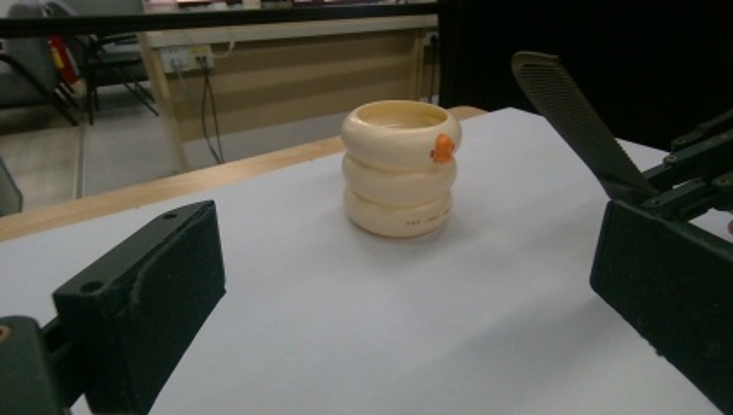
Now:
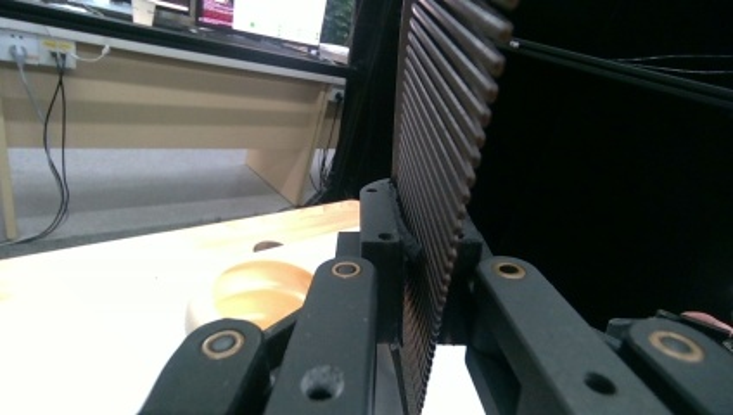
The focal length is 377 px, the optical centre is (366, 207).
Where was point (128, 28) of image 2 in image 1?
[243, 14]
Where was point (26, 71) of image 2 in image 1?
[184, 78]
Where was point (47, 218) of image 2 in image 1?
hidden
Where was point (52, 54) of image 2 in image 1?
[197, 59]
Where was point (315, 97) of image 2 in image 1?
[411, 46]
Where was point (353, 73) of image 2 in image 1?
[443, 8]
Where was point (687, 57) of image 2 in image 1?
out of view
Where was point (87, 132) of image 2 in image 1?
[231, 119]
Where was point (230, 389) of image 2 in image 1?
on the gripper
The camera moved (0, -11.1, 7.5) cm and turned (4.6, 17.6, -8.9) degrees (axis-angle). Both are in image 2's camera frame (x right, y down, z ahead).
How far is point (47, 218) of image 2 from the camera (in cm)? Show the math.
Same point in image 1: hidden, so can't triangulate
Estimated depth: about 143.3 cm
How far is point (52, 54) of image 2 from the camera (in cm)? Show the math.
Same point in image 1: (197, 59)
Lens distortion: small
With the camera's turn undone = (197, 59) rotated by (-4.6, -17.6, 8.9) degrees = (70, 29)
Parallax in y = 29 - 54 = -25 px
Pixels from centre = 29 - 207 = -178 px
Depth = (focal length * move down - pixels from centre * move ahead) / parallax = (377 * (-11.1) - (-178) * 7.5) / (-25) = (-4184.7 - (-1335)) / (-25) = -2849.7 / (-25) = 114.0 cm
